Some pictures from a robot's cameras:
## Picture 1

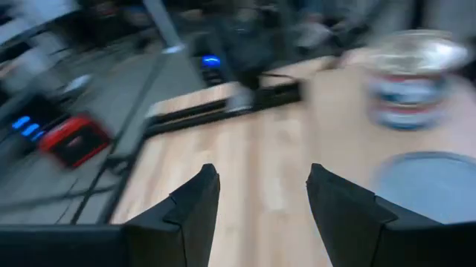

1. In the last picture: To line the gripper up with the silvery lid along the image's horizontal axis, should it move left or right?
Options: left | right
right
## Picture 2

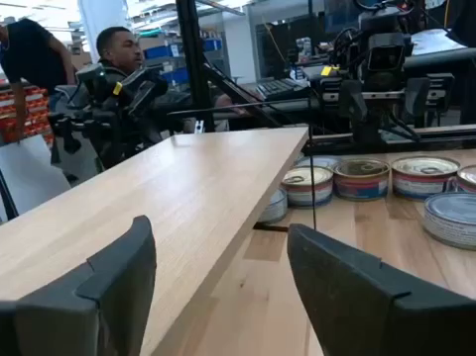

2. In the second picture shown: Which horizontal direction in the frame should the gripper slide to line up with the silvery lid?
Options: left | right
right
